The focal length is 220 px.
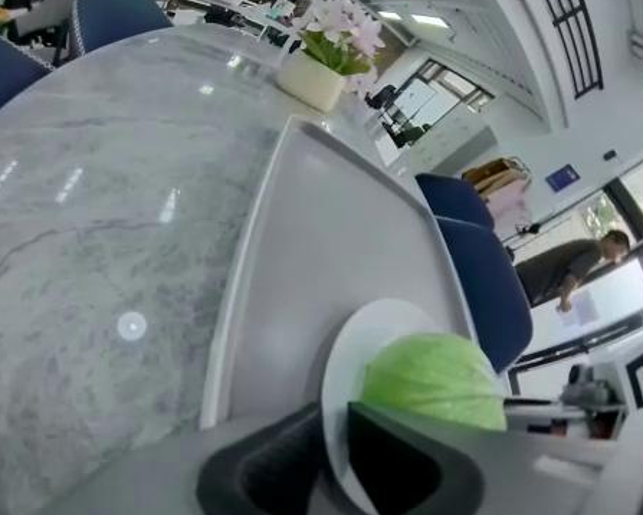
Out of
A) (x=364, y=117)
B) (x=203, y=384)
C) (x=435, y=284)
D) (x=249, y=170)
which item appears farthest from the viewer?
(x=364, y=117)

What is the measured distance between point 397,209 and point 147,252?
0.974ft

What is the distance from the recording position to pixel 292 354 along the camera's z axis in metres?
0.117

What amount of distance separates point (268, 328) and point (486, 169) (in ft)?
12.212

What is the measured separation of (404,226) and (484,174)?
11.102 ft

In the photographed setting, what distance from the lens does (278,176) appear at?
0.190 meters

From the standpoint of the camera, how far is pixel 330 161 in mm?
263

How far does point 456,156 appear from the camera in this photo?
336.2 cm

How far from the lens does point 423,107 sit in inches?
166.79

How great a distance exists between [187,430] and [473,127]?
4646 millimetres

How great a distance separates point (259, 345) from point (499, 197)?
3.533 m

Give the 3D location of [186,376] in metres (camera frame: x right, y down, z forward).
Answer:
(-0.066, 0.055, 0.085)

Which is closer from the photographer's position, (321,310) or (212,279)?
(212,279)

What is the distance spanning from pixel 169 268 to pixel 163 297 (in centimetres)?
1.8

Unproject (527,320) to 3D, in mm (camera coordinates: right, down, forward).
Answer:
(411, 107, 318)

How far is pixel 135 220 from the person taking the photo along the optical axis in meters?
0.114

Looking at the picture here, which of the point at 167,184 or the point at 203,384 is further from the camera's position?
the point at 167,184

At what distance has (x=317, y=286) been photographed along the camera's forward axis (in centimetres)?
15.3

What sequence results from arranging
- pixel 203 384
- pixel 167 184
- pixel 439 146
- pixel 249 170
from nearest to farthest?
pixel 203 384 → pixel 167 184 → pixel 249 170 → pixel 439 146

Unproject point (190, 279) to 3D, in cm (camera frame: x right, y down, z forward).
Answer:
(-7.4, 1.1, 11.2)

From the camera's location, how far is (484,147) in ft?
10.285

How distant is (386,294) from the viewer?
0.636ft

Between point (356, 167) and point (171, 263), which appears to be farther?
point (356, 167)
